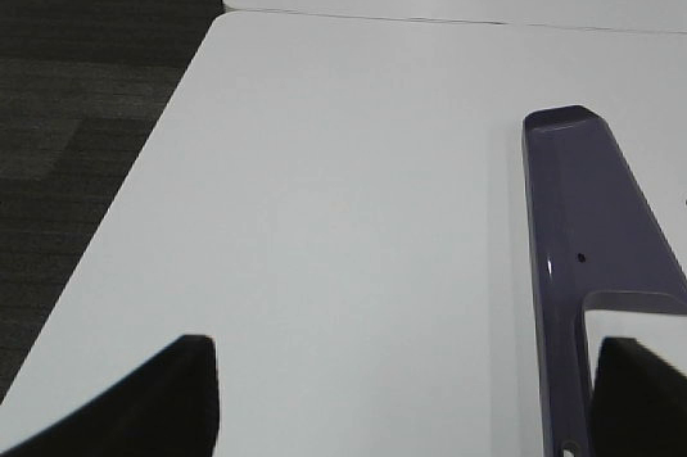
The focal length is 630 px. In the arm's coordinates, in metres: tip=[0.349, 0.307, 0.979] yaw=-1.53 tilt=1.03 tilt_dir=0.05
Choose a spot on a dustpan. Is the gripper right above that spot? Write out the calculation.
Dustpan: at (597, 230)
Going straight down, the gripper lands: below the image
Gap right in the image ≈ 0.148 m
Gap up in the image ≈ 0.240 m
Image right, in the arm's axes = (cos(yaw), sin(yaw)) = (cos(-1.53), sin(-1.53)) = (0.041, -0.999)
Image up, in the arm's axes = (-sin(yaw), cos(yaw)) = (0.999, 0.041)
Move = gap right × image right + gap up × image up = 0.148 × (0.041, -0.999) + 0.240 × (0.999, 0.041) = (0.246, -0.138) m
Goal = tip + move = (0.349, 0.307) + (0.246, -0.138) = (0.595, 0.169) m
Length of the move = √(0.246² + (-0.138)²) = 0.282 m
Lined up (within 0.02 m)? 0.282 ≥ 0.02, so no
